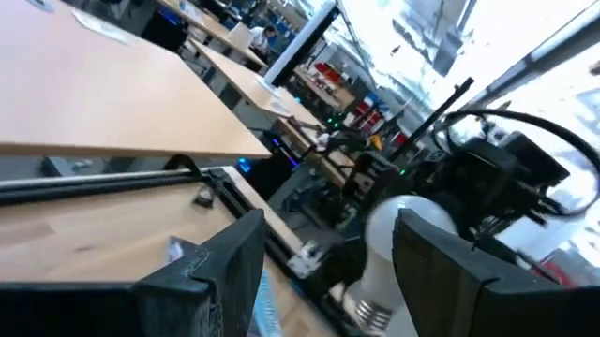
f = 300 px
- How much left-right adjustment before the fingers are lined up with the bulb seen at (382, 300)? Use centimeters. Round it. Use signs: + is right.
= 5
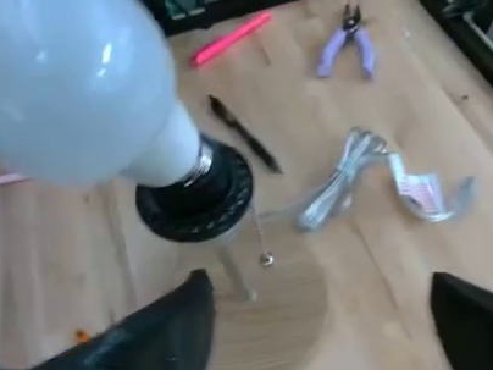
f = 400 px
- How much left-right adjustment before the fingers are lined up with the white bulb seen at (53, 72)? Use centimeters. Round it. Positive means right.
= -6
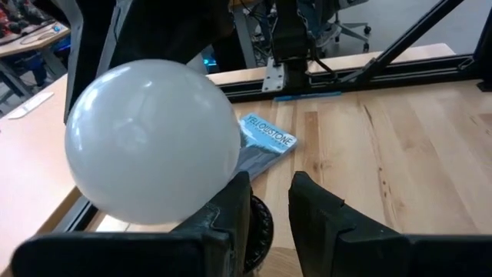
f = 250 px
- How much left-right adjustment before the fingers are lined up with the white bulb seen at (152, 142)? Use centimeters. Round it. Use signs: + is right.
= -4
